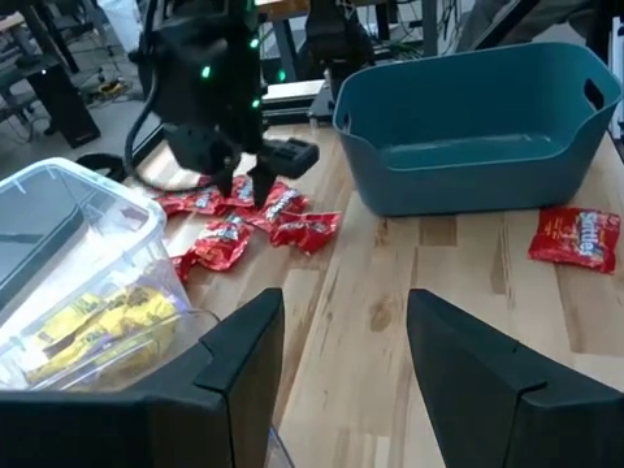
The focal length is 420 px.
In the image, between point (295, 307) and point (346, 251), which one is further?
point (346, 251)

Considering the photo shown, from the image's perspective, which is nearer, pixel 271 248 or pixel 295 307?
pixel 295 307

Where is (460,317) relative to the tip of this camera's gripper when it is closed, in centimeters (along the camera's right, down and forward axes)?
(2.0, -0.3, -2.4)

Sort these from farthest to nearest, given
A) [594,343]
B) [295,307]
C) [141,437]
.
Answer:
[295,307], [594,343], [141,437]

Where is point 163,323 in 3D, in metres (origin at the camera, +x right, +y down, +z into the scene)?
(-0.141, 0.085, 0.398)

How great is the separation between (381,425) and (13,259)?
0.464 m

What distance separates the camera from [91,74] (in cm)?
445.2

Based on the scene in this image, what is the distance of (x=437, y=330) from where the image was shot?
0.085m

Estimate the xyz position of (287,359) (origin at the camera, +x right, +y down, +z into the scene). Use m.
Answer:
(-0.022, 0.114, 0.383)

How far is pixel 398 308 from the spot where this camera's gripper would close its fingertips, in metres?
0.305

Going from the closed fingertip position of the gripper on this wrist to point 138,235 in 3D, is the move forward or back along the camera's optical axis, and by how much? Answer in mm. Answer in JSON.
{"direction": "forward", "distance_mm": 209}

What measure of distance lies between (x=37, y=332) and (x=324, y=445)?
0.220 m

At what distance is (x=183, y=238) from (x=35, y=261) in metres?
0.199

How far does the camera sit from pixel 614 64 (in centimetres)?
53.1

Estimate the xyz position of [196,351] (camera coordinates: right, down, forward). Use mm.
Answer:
(-19, 20, 70)

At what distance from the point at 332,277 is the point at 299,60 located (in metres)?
1.631

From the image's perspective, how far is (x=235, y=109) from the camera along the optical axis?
403mm

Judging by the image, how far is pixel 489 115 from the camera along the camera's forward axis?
1.818ft

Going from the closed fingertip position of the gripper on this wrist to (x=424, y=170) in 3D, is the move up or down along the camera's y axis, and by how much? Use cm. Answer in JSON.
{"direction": "up", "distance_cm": 8.4}

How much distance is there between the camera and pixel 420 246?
457 millimetres

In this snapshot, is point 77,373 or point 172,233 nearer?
point 77,373

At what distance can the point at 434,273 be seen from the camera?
0.424m

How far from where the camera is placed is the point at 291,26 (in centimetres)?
179.1

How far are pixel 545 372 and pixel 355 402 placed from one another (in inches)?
11.70

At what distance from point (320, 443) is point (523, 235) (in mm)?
290

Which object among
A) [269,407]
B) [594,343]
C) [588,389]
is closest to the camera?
[588,389]

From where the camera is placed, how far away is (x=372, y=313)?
0.402 m
